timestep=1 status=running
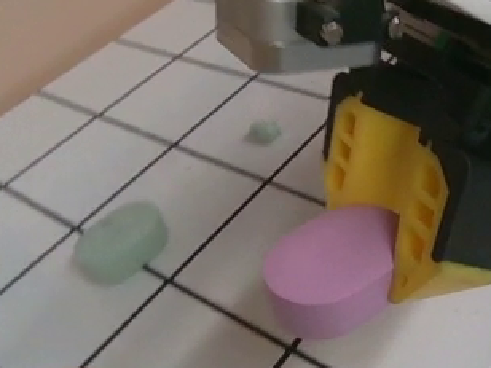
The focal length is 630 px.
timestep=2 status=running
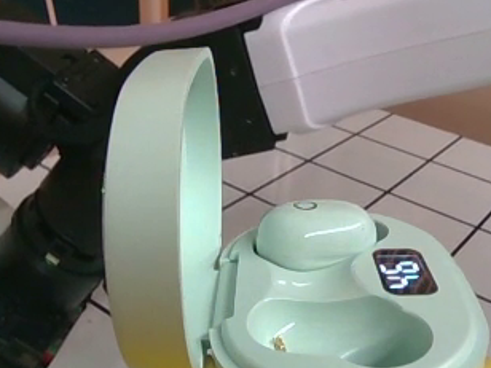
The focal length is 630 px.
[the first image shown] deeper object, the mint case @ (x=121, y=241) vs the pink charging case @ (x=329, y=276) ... The mint case
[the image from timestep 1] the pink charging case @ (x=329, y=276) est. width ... 46 mm
